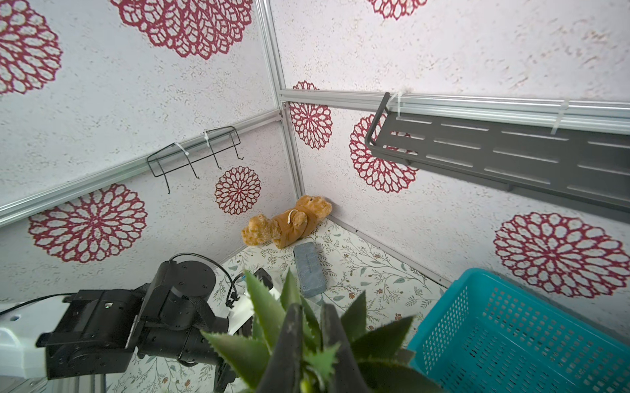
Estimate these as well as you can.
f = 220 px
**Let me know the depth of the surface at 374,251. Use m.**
Around 0.698 m.

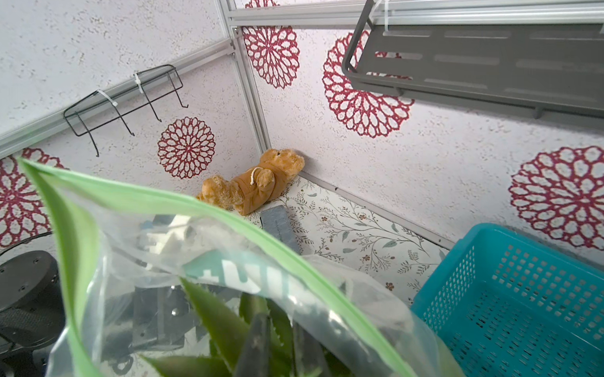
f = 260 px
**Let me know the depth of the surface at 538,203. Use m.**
Around 0.461 m.

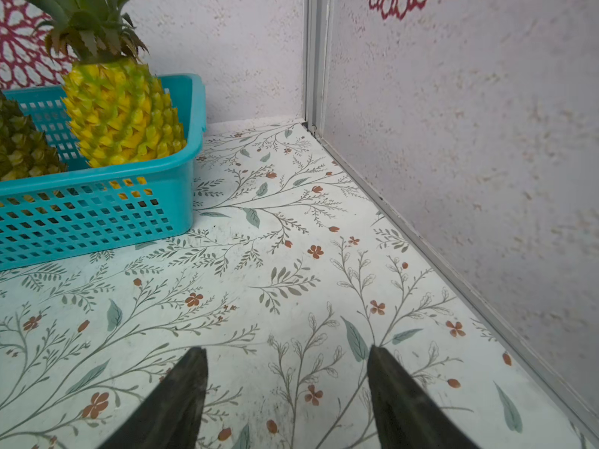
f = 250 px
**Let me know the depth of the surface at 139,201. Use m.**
Around 0.226 m.

